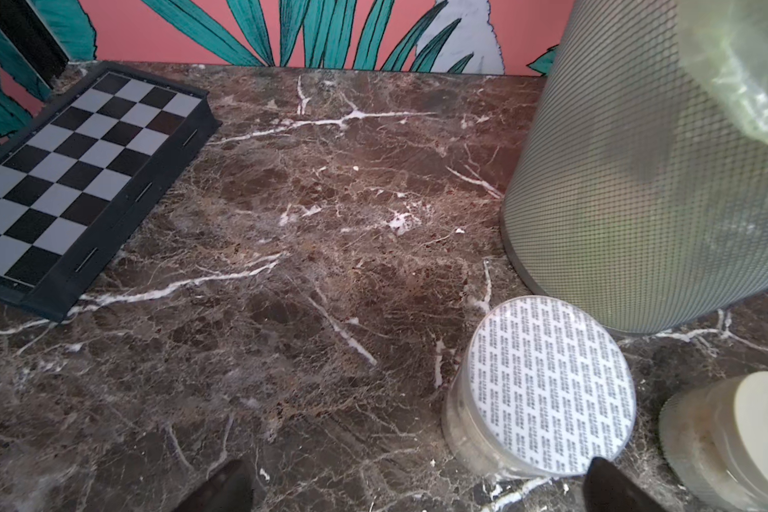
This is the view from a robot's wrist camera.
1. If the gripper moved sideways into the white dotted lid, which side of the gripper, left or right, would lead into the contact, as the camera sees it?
right
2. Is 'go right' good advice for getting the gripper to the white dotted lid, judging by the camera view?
yes
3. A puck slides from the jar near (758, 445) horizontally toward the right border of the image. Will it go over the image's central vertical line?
no
